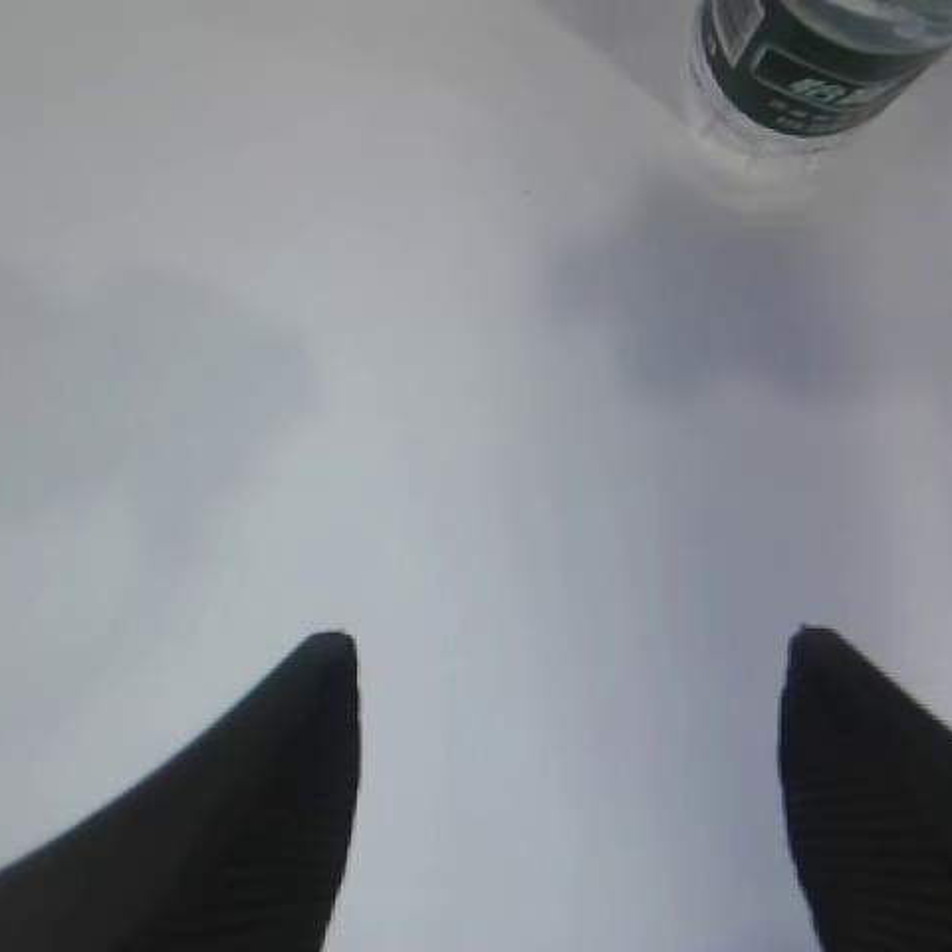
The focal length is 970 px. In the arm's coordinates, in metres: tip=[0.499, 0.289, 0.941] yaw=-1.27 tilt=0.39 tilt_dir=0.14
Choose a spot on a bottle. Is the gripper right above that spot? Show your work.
Bottle: pixel (792, 74)
Where the gripper would land: (524, 568)
Error right in the picture: about 0.057 m
Error up in the picture: about 0.117 m
Picture right, in the arm's axes = (cos(yaw), sin(yaw)) = (cos(-1.27), sin(-1.27)) = (0.296, -0.955)
Picture up, in the arm's axes = (-sin(yaw), cos(yaw)) = (0.955, 0.296)
Move = error right * picture right + error up * picture up = 0.057 * (0.296, -0.955) + 0.117 * (0.955, 0.296) = (0.129, -0.020) m
Goal = tip + move = (0.499, 0.289) + (0.129, -0.020) = (0.628, 0.269) m
Length of the move = sqrt(0.129^2 + (-0.020)^2) = 0.131 m
Lined up (within 0.02 m)? 0.131 >= 0.02, so no
